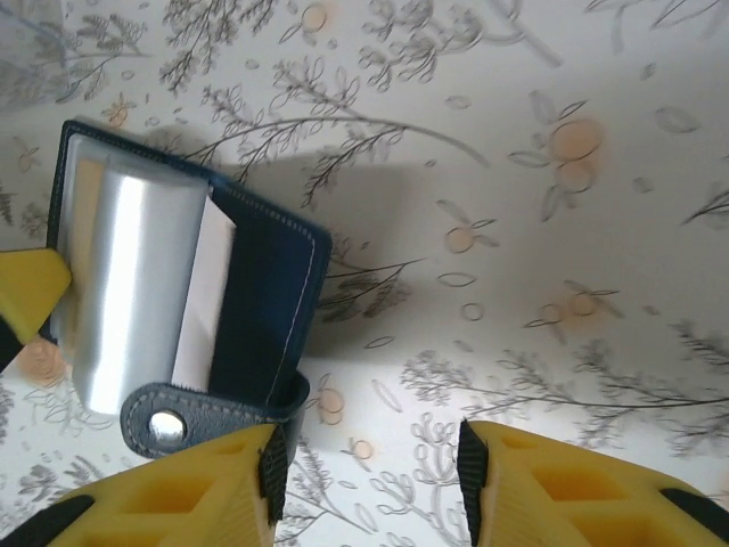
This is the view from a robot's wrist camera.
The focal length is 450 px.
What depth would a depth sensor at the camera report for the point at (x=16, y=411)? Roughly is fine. Maybe 0.23 metres.
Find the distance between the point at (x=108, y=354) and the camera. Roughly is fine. Looks like 0.16 metres.
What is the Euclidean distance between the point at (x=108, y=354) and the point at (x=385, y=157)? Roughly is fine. ~0.12 metres
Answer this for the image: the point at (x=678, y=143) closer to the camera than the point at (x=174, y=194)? Yes.
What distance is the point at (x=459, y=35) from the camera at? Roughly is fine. 0.13 metres or so.
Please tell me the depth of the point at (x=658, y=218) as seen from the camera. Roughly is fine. Approximately 0.12 metres.
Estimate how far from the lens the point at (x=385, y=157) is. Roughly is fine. Estimated at 0.14 metres.
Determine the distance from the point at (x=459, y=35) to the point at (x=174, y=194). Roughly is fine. The distance is about 0.10 metres.
